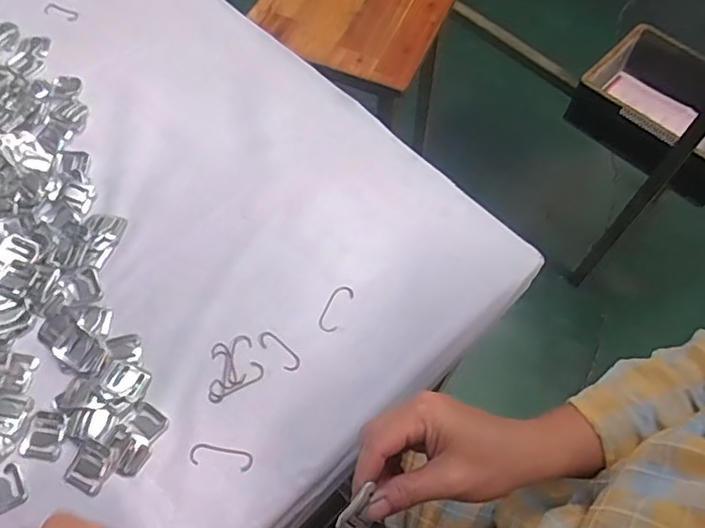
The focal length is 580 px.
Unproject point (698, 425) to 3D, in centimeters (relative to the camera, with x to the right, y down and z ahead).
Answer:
(18.2, 8.5, 30.5)

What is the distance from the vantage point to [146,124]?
1.989 ft

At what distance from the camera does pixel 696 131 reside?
39.65 inches

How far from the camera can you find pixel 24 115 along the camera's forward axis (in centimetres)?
58.6

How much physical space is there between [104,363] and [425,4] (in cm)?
76.7

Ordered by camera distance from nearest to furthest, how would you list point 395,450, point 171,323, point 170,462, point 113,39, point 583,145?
point 395,450 < point 170,462 < point 171,323 < point 113,39 < point 583,145

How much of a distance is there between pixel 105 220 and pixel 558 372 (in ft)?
3.61

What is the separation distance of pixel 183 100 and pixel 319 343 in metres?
0.31

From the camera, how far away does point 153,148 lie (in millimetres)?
595

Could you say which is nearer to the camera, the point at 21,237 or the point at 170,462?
the point at 170,462

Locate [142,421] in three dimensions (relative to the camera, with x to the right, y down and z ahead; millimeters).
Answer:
(-165, 124, 455)

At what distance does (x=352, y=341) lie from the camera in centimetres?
50.2

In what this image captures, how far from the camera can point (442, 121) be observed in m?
1.56

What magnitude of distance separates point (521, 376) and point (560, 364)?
108 mm

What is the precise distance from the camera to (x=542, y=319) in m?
1.37

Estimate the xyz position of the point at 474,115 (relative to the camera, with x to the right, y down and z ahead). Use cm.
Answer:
(32.3, -39.5, 153.3)

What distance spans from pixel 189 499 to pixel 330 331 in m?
0.17

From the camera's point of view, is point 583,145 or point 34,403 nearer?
point 34,403

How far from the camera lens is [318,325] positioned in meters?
0.50

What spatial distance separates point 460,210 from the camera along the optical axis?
1.861 ft

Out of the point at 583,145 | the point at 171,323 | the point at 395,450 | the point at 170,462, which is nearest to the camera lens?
the point at 395,450

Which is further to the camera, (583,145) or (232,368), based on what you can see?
(583,145)

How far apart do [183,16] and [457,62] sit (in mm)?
900
